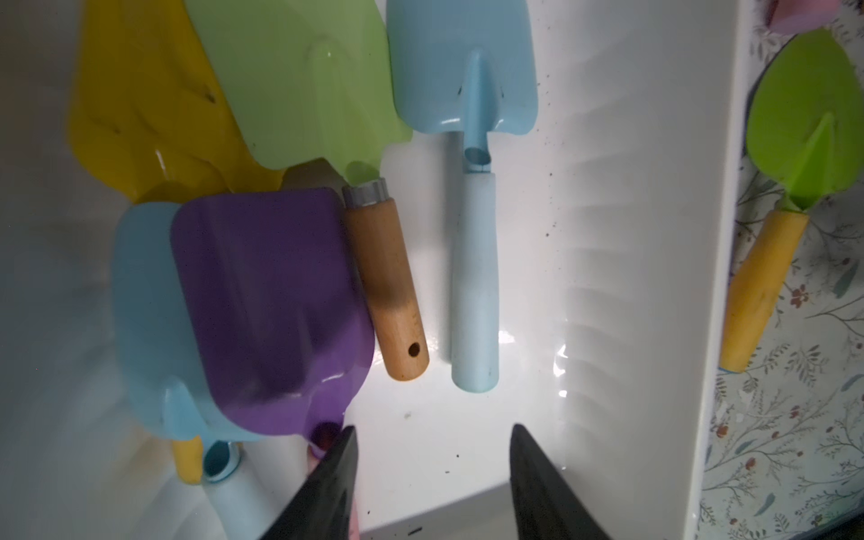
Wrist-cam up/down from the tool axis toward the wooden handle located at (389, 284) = up
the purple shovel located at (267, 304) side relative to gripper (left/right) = left
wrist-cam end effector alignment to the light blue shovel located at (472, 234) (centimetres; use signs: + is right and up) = 1.8, 4.1
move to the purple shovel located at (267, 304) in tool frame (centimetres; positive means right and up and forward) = -5.8, 3.0, 2.8
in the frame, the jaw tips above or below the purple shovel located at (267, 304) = below
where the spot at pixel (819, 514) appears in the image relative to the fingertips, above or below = below
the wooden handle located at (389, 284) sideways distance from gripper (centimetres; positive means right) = -1.7
